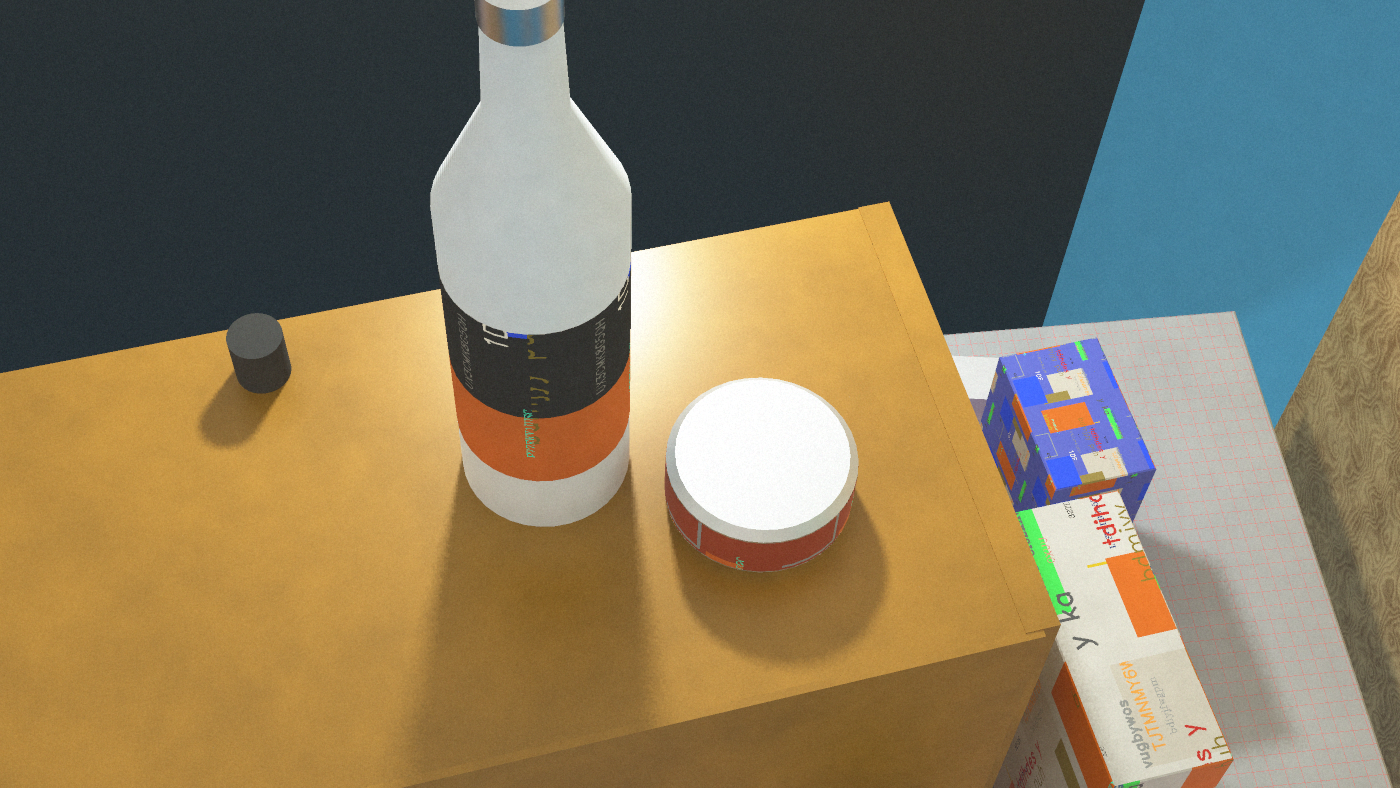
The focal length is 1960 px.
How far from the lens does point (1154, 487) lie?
1.280 meters

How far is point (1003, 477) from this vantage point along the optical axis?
3.813 ft

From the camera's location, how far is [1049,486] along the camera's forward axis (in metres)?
1.086

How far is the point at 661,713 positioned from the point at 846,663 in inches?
3.27

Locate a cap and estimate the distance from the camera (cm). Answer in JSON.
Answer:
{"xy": [258, 353], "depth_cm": 88.6}

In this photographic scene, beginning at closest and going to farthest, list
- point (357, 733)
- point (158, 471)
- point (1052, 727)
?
point (357, 733) < point (158, 471) < point (1052, 727)

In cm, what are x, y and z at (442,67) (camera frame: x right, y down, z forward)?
(-19.6, -24.9, 149.1)

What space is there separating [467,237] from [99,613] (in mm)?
263

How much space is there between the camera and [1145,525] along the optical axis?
4.148ft

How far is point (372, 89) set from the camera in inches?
59.15

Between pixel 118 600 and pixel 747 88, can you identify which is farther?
pixel 747 88

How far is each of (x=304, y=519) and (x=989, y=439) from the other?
463mm

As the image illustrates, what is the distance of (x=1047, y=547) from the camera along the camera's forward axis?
40.40 inches

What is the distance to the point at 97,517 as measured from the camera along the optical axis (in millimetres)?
870

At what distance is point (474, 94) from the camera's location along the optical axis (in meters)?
1.521

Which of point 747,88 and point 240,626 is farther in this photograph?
point 747,88

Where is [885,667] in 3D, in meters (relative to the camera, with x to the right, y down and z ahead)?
(0.080, 0.118, 0.843)

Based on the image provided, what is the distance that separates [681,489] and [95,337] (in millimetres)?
1023
